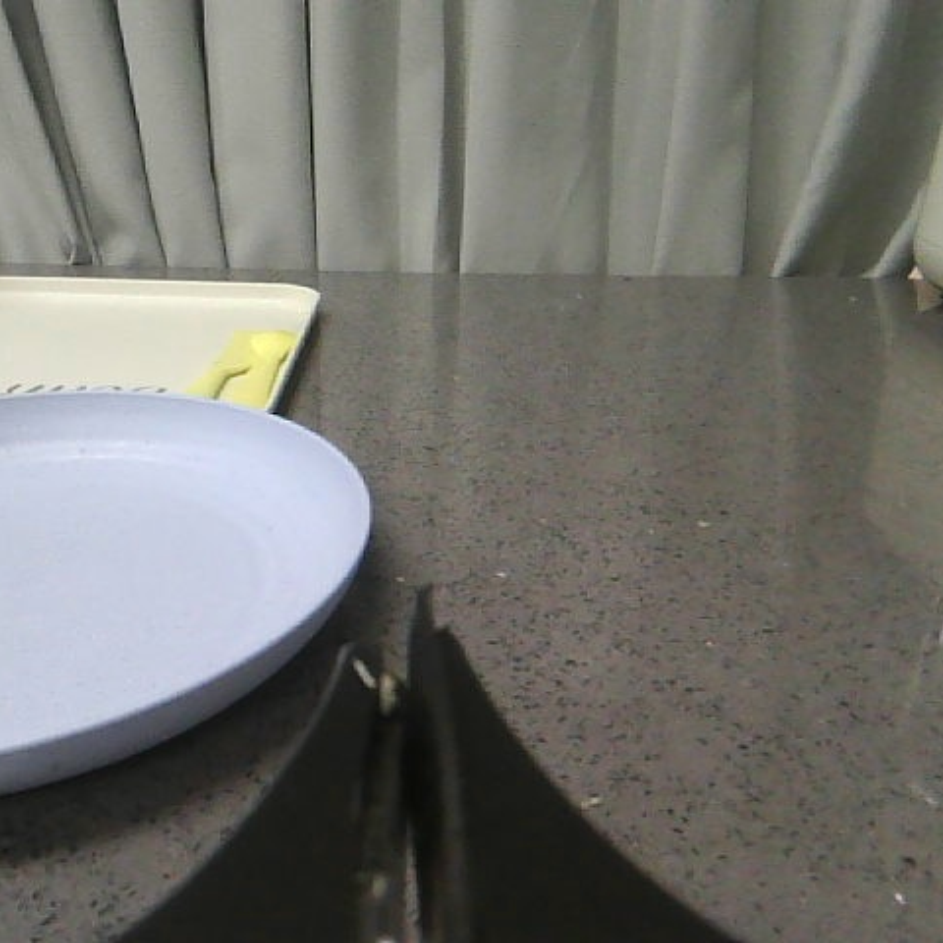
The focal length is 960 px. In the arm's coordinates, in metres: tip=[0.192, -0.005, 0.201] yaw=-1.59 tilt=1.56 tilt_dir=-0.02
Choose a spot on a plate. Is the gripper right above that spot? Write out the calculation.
Plate: at (22, 588)
Where the gripper would land: below the image
Gap right in the image ≈ -0.126 m
Gap up in the image ≈ 0.183 m
Image right, in the arm's axes = (cos(yaw), sin(yaw)) = (cos(-1.59), sin(-1.59)) = (-0.019, -1.000)
Image up, in the arm's axes = (-sin(yaw), cos(yaw)) = (1.000, -0.019)
Move = gap right × image right + gap up × image up = -0.126 × (-0.019, -1.000) + 0.183 × (1.000, -0.019) = (0.185, 0.123) m
Target = tip + move = (0.192, -0.005) + (0.185, 0.123) = (0.377, 0.118) m
Length of the move = √(0.185² + 0.123²) = 0.222 m
Lined up (within 0.02 m)? 0.222 ≥ 0.02, so no
